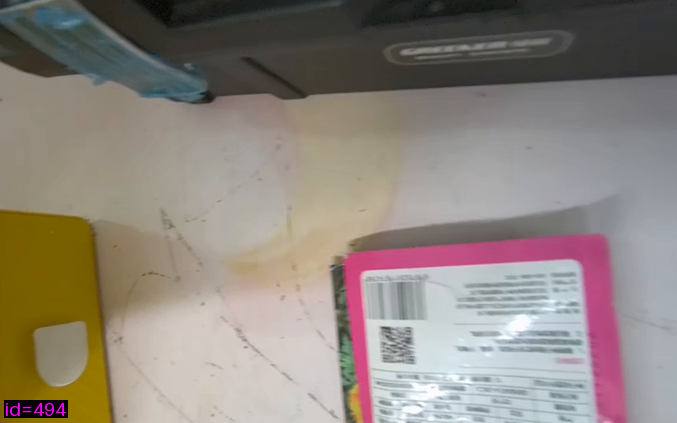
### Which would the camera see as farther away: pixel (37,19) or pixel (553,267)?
pixel (553,267)

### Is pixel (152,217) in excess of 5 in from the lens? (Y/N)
Y

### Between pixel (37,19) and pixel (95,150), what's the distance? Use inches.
7.8 in

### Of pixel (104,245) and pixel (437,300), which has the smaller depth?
pixel (437,300)

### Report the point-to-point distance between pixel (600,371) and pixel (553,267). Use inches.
1.6 in

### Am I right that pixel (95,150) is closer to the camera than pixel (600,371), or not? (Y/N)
N

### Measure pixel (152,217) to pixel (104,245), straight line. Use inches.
2.1 in

